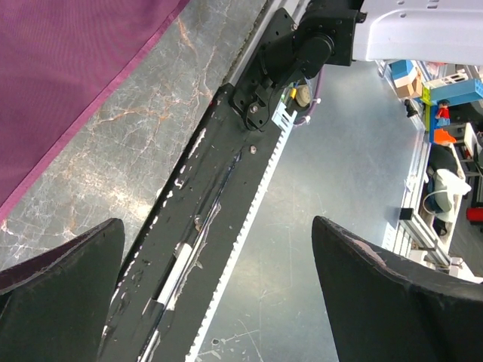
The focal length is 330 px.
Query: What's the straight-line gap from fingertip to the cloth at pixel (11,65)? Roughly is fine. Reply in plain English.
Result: From the fingertips, the distance to the cloth at pixel (11,65) comes to 250 millimeters.
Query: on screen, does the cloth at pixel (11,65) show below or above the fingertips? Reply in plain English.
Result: In the image, the cloth at pixel (11,65) is above the fingertips.
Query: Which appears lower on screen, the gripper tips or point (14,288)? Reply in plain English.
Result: Point (14,288) is lower in the picture.
